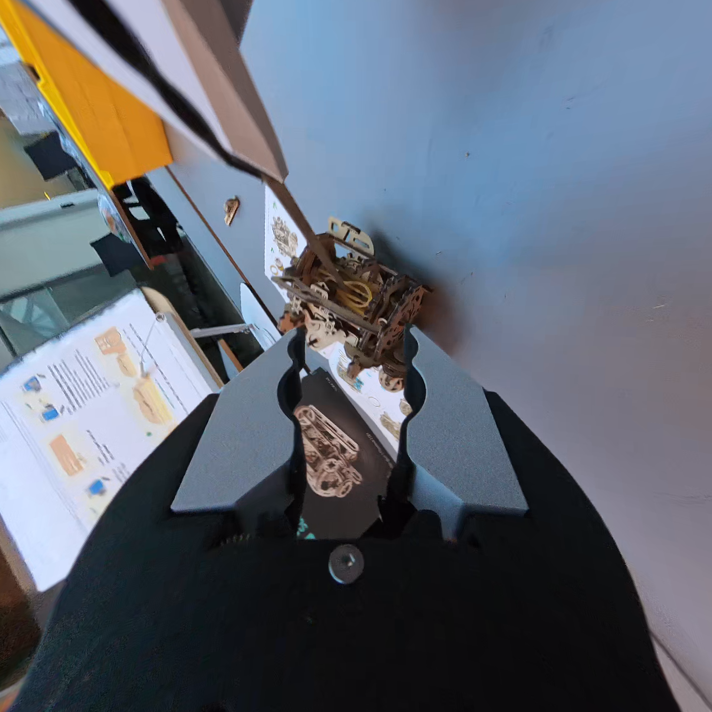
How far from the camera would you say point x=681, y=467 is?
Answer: 132 mm.
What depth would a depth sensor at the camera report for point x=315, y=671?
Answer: 40 mm.
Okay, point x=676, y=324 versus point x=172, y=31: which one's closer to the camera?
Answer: Point x=172, y=31.
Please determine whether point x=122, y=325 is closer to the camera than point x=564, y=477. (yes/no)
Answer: No.
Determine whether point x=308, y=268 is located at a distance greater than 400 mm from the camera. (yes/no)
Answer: No.
